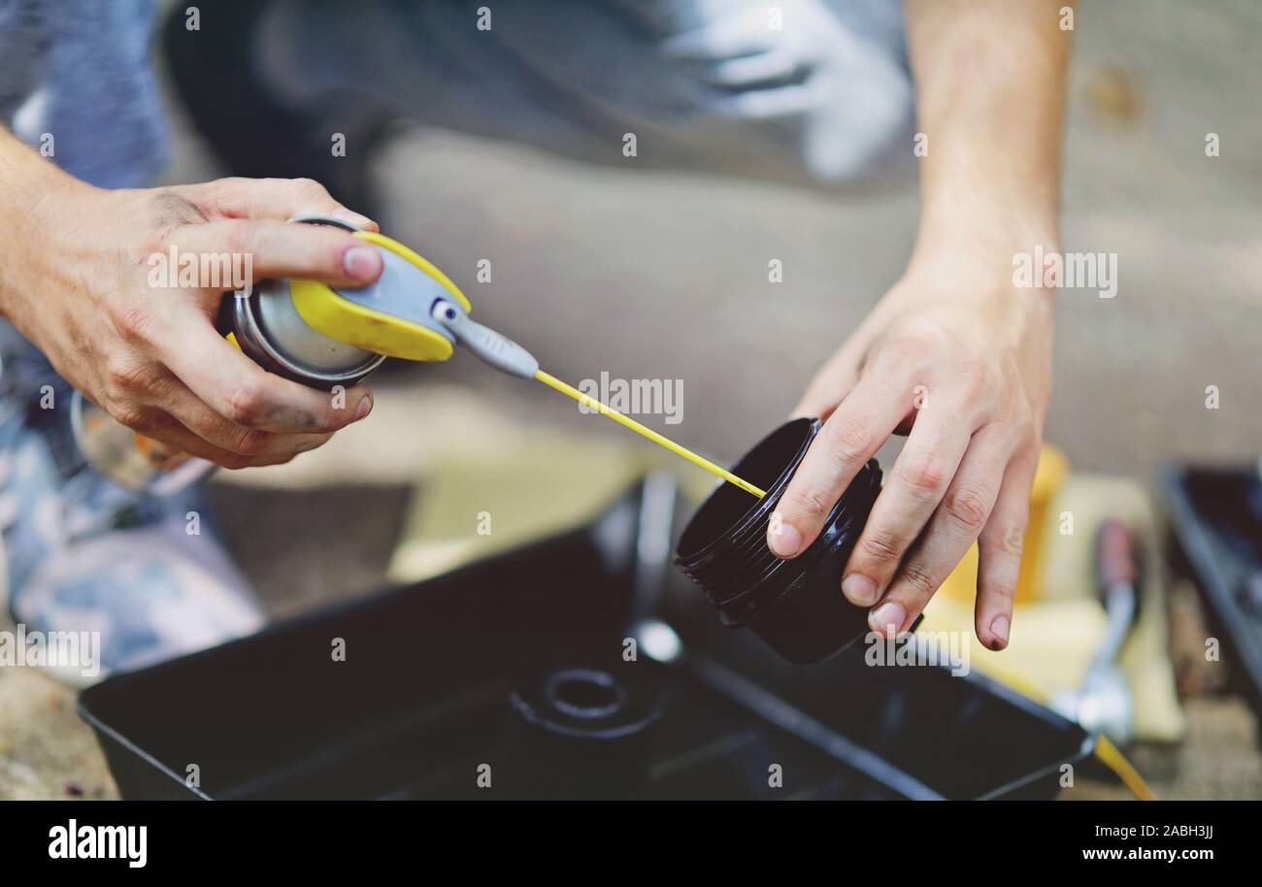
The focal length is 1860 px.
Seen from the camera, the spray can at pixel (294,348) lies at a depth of 82.9 cm.
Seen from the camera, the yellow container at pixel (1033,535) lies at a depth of 122.3 cm.
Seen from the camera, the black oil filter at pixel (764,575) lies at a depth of 86.6 cm.
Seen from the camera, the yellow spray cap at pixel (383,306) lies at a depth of 81.2 cm.
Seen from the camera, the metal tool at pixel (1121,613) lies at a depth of 120.0 cm.
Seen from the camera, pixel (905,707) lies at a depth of 105.8 cm.
